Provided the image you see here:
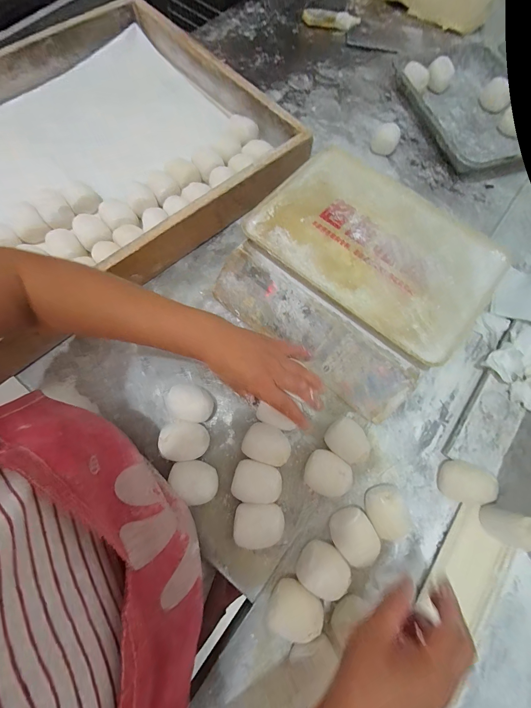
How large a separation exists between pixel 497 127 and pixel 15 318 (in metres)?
0.98

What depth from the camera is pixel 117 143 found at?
0.61 metres

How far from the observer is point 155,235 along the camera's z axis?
1.457ft

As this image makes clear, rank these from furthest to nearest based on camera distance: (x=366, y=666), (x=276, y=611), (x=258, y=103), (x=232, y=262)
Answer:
(x=258, y=103), (x=232, y=262), (x=276, y=611), (x=366, y=666)

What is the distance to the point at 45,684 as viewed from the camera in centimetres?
16.8

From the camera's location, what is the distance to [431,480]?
16.42 inches

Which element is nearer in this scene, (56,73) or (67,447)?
(67,447)

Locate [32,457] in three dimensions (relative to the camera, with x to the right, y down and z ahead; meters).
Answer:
(-0.177, 0.079, 0.220)

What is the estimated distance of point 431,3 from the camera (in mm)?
754

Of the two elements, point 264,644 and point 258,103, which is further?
point 258,103

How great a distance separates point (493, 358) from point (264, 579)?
459 mm

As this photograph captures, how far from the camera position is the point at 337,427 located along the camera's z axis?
0.40 m

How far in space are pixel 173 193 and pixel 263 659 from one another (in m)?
0.68

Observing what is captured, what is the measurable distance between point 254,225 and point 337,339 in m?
0.21

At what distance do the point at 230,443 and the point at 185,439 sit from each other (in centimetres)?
6.7

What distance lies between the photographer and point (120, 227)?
48.5 centimetres

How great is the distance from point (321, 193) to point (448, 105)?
20.40 inches

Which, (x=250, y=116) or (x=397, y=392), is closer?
(x=397, y=392)

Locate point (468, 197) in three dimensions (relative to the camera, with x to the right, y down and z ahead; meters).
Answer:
(0.406, -0.313, 0.581)

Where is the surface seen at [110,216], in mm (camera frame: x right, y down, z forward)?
(-258, -230, 483)

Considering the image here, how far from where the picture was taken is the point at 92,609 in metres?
0.21

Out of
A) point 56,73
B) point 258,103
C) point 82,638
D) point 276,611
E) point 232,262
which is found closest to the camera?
point 82,638

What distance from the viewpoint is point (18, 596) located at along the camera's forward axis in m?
0.18
